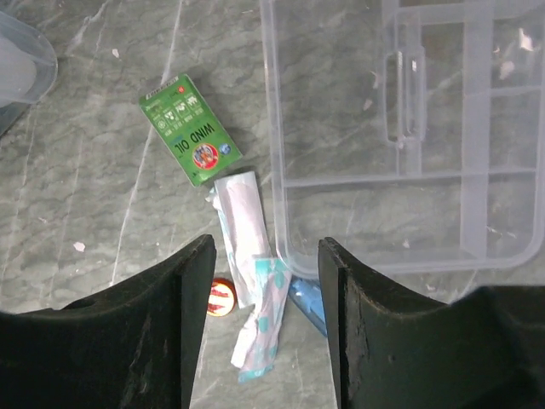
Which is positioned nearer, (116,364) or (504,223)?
(116,364)

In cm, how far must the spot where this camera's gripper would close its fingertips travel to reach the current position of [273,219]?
7.3

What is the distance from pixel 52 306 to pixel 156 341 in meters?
0.207

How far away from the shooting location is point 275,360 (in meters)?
0.238

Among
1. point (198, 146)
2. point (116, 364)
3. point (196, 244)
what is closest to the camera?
point (116, 364)

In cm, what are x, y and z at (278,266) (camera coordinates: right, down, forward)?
(-0.1, 4.1, 21.2)

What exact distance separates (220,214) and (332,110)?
9.8cm

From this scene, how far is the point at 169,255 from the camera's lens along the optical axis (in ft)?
0.749

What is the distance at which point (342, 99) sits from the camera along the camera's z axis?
20.8 centimetres

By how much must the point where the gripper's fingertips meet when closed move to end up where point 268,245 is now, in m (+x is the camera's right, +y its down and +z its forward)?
(-0.004, 0.012, 0.073)

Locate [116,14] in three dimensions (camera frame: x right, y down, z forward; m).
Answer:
(-0.100, -0.115, 0.204)

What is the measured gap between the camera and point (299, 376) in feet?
0.786

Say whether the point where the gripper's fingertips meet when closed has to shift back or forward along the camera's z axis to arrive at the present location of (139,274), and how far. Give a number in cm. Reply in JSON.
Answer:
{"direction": "back", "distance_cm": 5.0}

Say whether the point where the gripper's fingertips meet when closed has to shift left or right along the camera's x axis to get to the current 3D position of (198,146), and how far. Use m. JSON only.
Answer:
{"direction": "left", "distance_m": 0.043}

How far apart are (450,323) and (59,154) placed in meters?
0.248

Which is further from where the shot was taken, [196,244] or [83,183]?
[83,183]

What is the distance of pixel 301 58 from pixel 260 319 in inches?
6.48

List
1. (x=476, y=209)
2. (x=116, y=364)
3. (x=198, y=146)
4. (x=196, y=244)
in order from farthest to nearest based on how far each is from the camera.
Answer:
(x=476, y=209) → (x=198, y=146) → (x=196, y=244) → (x=116, y=364)

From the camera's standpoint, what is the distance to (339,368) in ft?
0.344

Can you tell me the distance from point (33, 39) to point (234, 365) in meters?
0.251

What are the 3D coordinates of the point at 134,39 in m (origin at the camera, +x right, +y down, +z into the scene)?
(-0.090, -0.101, 0.206)

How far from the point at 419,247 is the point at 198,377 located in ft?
0.597

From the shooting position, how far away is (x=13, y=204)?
8.92 inches

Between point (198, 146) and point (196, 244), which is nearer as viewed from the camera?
point (196, 244)

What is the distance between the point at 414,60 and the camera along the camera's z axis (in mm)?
202

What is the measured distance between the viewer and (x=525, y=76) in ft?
0.662

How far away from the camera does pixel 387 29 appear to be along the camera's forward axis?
200mm
